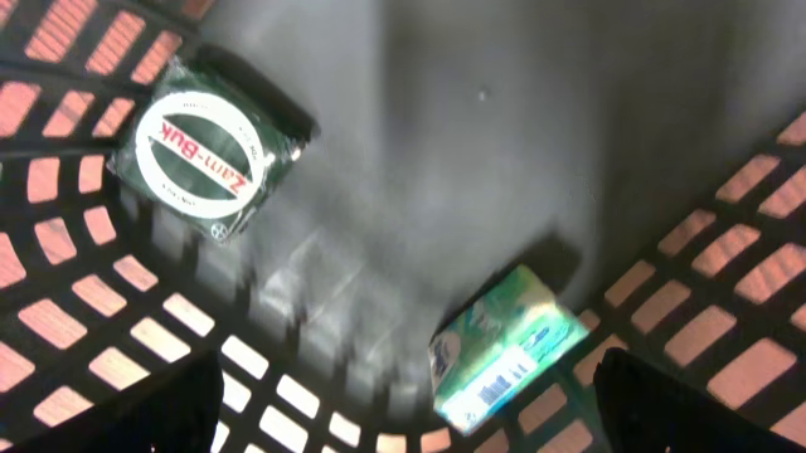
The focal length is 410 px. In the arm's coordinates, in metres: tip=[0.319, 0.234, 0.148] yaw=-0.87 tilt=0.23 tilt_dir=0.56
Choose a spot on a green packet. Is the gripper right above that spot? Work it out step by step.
Green packet: at (510, 335)
Spot straight below the gripper: (396, 235)
Error right in the image ≈ 0.052 m
Error up in the image ≈ -0.036 m
Image right, in the arm's axes = (cos(yaw), sin(yaw)) = (cos(-0.87), sin(-0.87)) = (0.645, -0.764)
Image up, in the arm's axes = (-sin(yaw), cos(yaw)) = (0.764, 0.645)
Move = error right · image right + error up · image up = 0.052 · (0.645, -0.764) + (-0.036) · (0.764, 0.645) = (0.006, -0.063) m
Goal = tip + move = (0.319, 0.234) + (0.006, -0.063) = (0.325, 0.171) m
Length of the move = √(0.006² + (-0.063)²) = 0.063 m
Lined up (within 0.02 m)? 0.063 ≥ 0.02, so no
